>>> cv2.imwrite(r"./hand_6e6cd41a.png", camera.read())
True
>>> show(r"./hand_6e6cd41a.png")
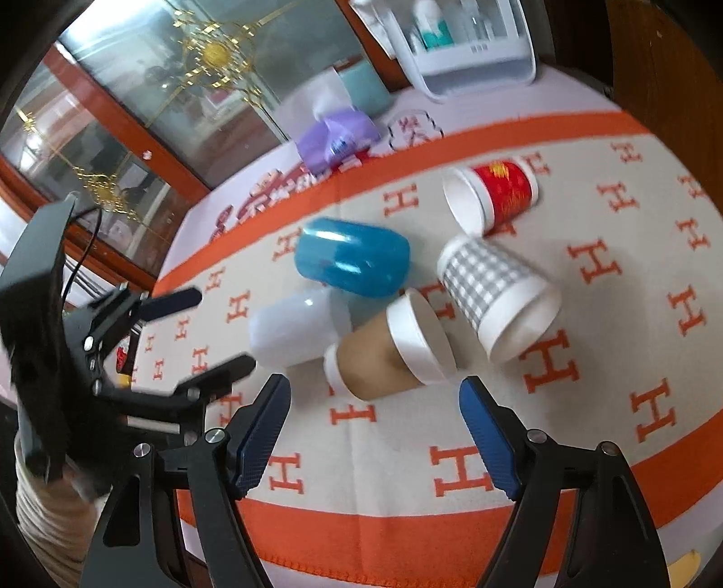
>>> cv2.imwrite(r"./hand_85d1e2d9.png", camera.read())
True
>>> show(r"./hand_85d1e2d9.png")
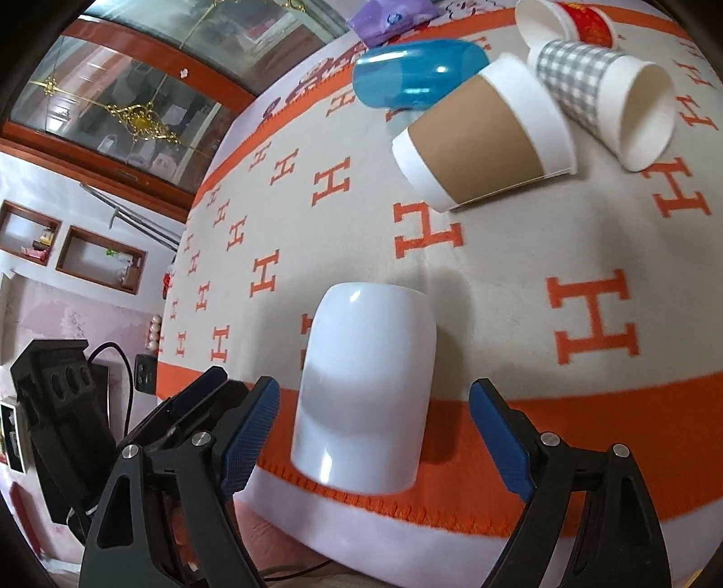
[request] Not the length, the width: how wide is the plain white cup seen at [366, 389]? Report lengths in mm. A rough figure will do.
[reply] 59 mm
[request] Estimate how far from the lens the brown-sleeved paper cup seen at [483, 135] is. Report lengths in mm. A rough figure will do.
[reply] 101 mm
